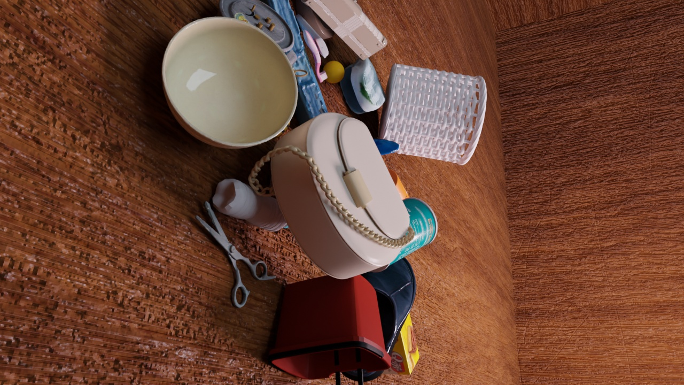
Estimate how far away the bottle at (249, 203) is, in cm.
63.8
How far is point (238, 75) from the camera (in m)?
0.527
